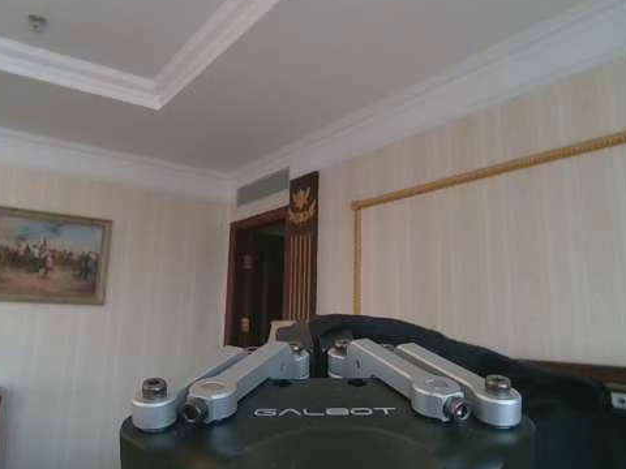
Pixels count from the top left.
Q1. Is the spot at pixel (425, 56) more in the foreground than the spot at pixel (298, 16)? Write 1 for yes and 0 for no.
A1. 0

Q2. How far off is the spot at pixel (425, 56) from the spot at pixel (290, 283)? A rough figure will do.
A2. Roughly 1.6 m

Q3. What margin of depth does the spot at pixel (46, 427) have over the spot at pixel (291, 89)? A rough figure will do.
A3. Roughly 0.5 m

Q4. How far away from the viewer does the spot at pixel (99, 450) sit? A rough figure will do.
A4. Roughly 3.3 m

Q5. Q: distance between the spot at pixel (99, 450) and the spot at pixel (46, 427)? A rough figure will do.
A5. Roughly 0.4 m

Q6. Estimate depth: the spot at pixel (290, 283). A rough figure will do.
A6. Roughly 3.3 m

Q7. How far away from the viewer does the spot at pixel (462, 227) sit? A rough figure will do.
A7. Roughly 2.3 m

